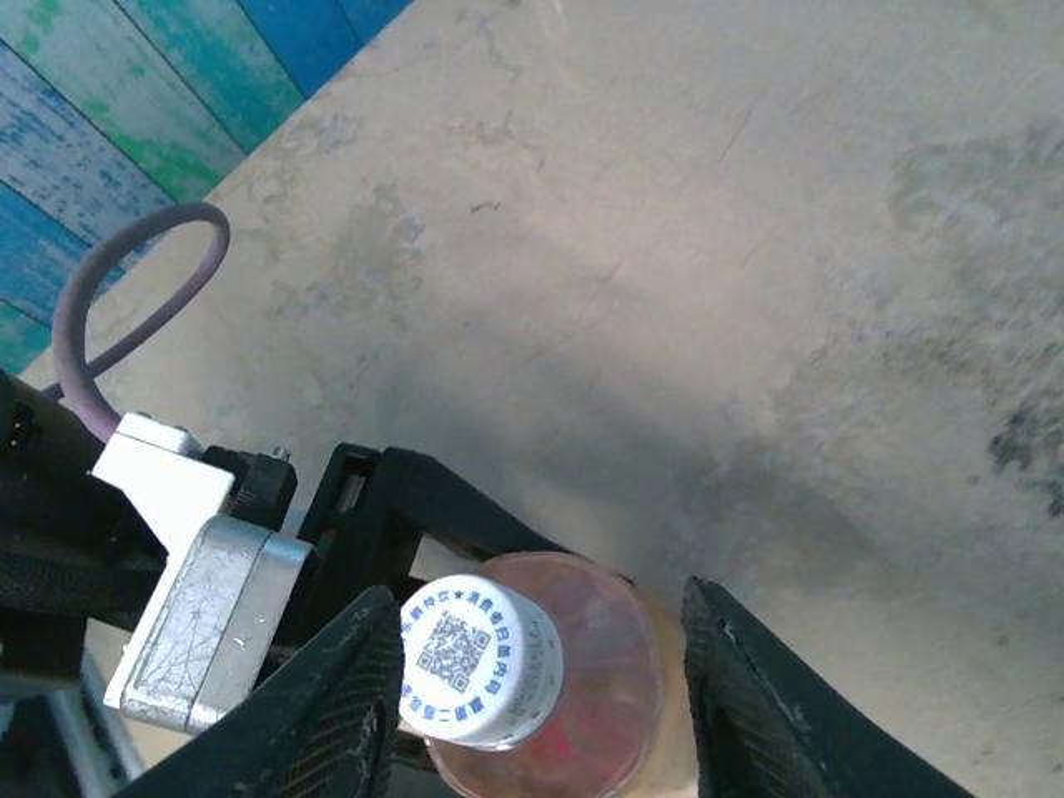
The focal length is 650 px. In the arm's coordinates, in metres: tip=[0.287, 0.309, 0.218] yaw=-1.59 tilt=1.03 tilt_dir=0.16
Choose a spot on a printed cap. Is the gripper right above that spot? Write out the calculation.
Printed cap: pixel (477, 660)
Where the gripper would land: (626, 670)
Gap right in the image: about -0.019 m
Gap up in the image: about -0.002 m
Image right, in the arm's axes = (cos(yaw), sin(yaw)) = (cos(-1.59), sin(-1.59)) = (-0.019, -1.000)
Image up, in the arm's axes = (-sin(yaw), cos(yaw)) = (1.000, -0.019)
Move = gap right * image right + gap up * image up = -0.019 * (-0.019, -1.000) + (-0.002) * (1.000, -0.019) = (-0.002, 0.019) m
New position = tip + move = (0.287, 0.309) + (-0.002, 0.019) = (0.285, 0.328) m
Distance to move = sqrt((-0.002)^2 + 0.019^2) = 0.019 m
Lined up (within 0.02 m)? 0.019 < 0.02, so yes
